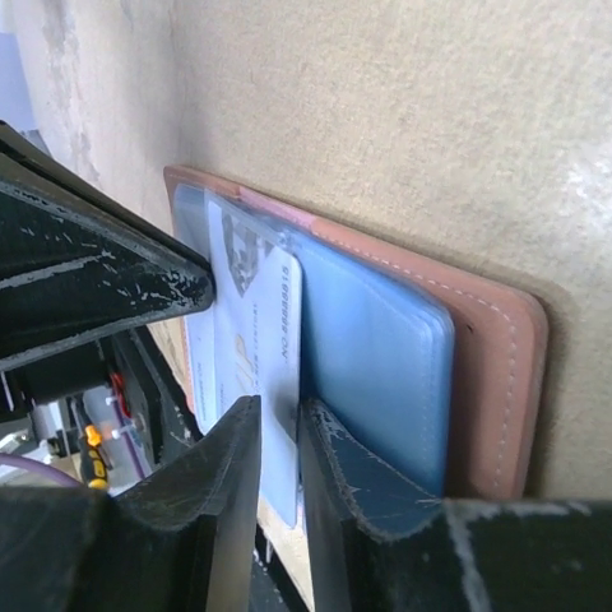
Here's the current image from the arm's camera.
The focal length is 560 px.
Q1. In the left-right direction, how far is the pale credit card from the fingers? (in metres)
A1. 0.008 metres left

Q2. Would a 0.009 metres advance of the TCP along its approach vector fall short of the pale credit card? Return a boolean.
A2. true

